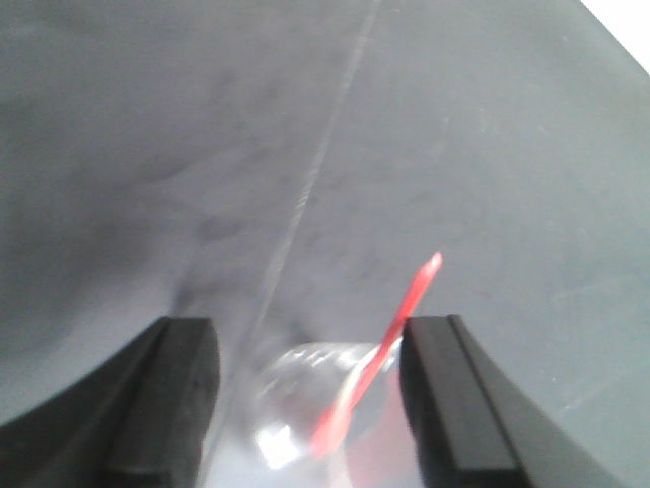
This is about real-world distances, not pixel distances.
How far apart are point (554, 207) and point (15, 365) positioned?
1.045 feet

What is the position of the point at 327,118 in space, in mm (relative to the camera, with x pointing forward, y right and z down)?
(259, 7, -53)

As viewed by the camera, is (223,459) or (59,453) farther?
(223,459)

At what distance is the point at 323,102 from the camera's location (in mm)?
259

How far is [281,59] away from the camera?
0.824 feet

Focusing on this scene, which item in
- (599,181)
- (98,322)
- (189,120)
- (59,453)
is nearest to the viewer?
(59,453)

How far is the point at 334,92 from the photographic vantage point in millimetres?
264

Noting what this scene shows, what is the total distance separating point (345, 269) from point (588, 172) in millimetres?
230

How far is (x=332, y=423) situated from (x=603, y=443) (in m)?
0.207

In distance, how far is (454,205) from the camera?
293 mm

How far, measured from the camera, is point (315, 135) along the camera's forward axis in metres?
0.253

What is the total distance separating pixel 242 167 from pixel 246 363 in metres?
0.087

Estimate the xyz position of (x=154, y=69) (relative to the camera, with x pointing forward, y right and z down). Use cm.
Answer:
(21.6, -6.8, -6.5)

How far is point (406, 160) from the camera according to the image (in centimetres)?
28.1

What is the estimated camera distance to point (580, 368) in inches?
12.73

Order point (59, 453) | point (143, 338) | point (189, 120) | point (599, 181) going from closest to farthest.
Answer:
point (59, 453) → point (143, 338) → point (189, 120) → point (599, 181)

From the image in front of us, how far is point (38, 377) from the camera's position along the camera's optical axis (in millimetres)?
174

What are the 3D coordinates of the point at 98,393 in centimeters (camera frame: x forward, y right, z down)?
(7.9, -3.4, 2.7)

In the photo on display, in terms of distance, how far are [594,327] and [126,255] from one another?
0.304 m

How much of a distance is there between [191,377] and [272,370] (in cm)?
13.7

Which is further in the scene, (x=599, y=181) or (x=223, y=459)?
(x=599, y=181)

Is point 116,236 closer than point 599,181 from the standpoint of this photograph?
Yes

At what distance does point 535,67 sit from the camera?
361 mm
